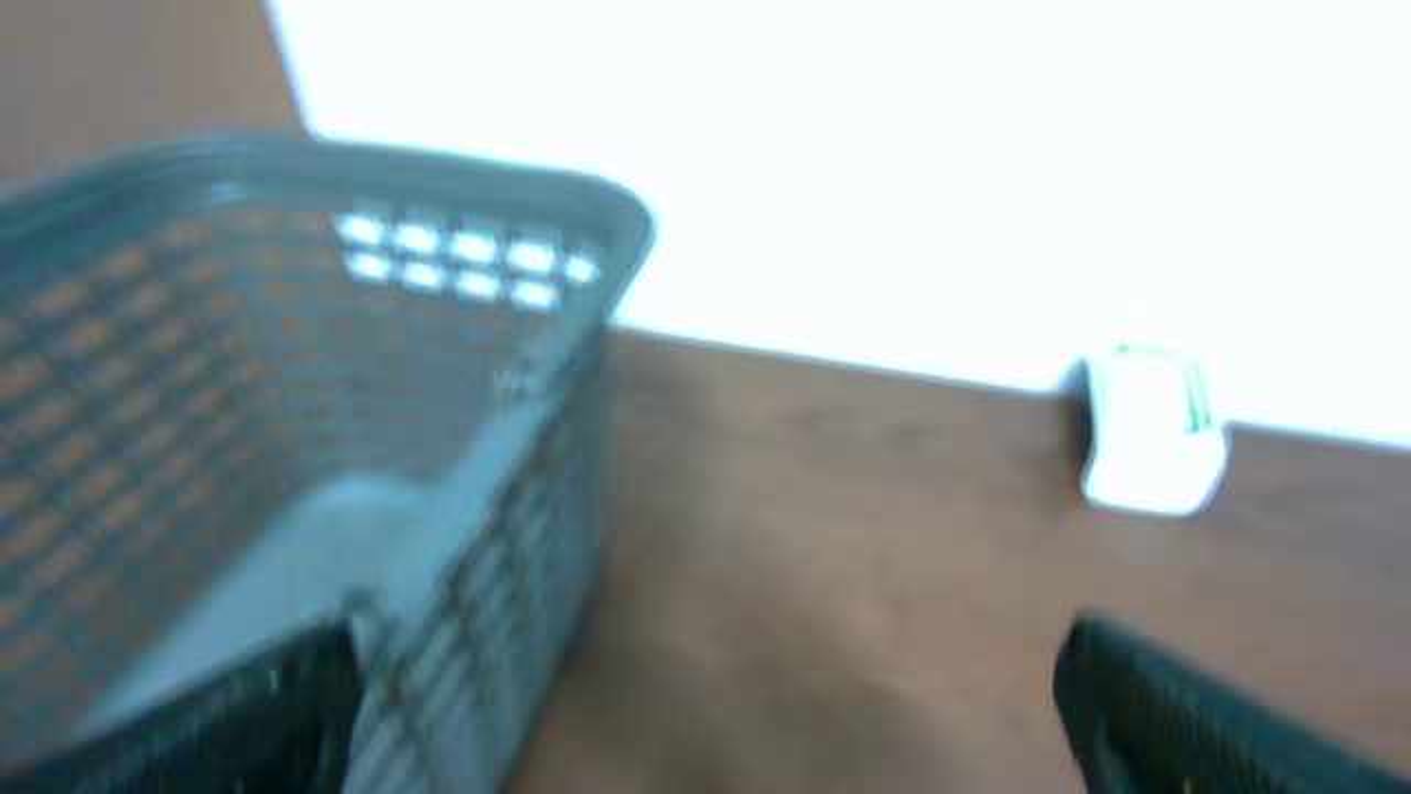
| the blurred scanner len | 13 cm |
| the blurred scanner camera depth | 54 cm |
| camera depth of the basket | 51 cm |
